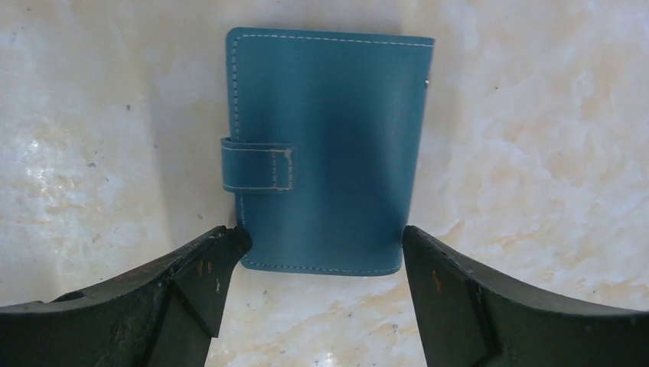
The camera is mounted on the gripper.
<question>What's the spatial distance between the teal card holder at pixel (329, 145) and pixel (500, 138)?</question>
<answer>That's roughly 0.099 m.</answer>
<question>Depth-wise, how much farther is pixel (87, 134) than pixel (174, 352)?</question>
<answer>Looks like 0.043 m.</answer>
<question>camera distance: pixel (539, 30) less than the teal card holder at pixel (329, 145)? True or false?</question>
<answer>False</answer>
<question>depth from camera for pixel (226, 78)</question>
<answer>The depth is 0.124 m.</answer>
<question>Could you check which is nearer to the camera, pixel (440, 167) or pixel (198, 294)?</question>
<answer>Pixel (198, 294) is closer.</answer>
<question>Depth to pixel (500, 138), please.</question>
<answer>0.171 m, roughly.</answer>
